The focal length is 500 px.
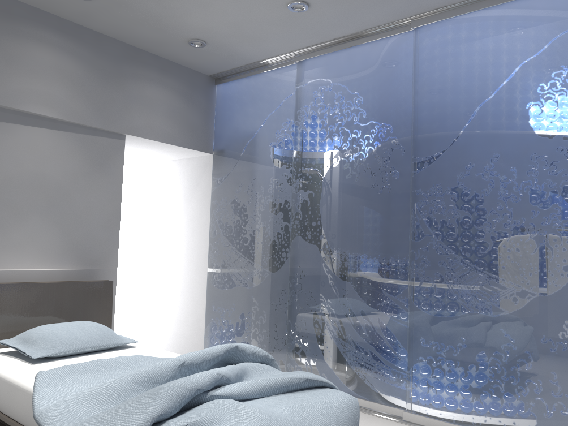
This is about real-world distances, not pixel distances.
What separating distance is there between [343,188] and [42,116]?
7.43 feet

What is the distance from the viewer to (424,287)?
3.29 m

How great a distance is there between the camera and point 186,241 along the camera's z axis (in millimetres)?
5031

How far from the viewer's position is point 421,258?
10.9 ft

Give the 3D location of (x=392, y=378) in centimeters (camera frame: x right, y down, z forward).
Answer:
(74, 113, 342)

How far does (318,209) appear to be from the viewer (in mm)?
3938

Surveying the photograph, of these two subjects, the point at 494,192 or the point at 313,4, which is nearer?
the point at 494,192

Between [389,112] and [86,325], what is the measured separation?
2.51 m

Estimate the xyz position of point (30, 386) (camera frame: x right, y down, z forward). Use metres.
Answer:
(-1.20, 0.82, 2.36)

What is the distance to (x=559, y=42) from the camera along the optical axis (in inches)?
114

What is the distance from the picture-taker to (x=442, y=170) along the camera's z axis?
328 centimetres

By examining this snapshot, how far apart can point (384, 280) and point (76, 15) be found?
9.63 ft

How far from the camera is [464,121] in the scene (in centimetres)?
321

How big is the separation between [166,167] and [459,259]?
331cm

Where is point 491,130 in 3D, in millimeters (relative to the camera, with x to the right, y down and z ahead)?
(1281, -509, 3094)

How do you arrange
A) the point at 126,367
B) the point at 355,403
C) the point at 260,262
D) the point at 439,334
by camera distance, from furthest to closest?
the point at 260,262 > the point at 439,334 > the point at 126,367 > the point at 355,403

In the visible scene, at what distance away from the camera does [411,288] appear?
3.35 m

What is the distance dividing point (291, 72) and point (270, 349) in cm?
234

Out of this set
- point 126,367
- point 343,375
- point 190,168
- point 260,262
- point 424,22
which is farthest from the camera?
point 190,168

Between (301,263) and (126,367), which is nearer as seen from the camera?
(126,367)

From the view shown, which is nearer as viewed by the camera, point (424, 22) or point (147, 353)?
point (147, 353)

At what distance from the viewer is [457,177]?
3.21 meters

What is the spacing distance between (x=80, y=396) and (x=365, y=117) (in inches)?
105
